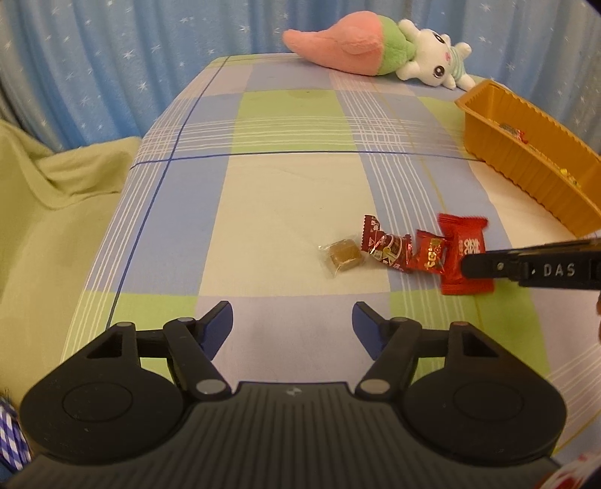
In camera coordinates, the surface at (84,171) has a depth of 705 millimeters.
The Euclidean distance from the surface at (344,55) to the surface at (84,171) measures 827 millimeters.
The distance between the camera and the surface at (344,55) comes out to 416 millimeters.
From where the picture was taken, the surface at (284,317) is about 193 millimeters away.
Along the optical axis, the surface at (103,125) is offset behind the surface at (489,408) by 715 millimeters.
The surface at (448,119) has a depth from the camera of 363 millimeters.
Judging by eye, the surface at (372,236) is 201 millimeters from the camera.
